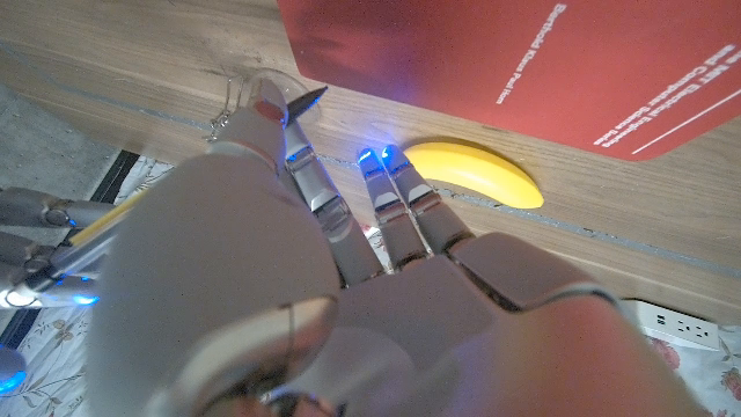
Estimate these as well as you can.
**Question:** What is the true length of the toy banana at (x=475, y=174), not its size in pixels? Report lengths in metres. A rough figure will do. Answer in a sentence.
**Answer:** Along its longest axis, the toy banana at (x=475, y=174) measures 0.14m.

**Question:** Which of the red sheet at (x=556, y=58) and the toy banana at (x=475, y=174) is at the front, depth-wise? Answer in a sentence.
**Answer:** Of the red sheet at (x=556, y=58) and the toy banana at (x=475, y=174), the shallower in depth is the red sheet.

